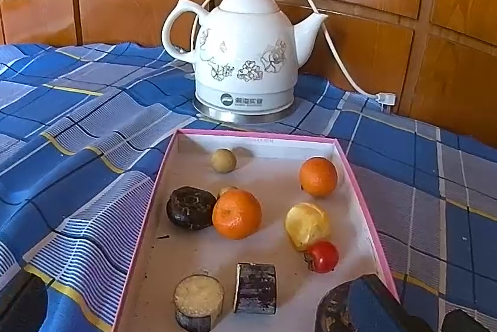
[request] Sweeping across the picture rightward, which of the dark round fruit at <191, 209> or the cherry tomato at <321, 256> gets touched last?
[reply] The cherry tomato.
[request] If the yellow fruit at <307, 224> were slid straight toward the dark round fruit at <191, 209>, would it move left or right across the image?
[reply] Left.
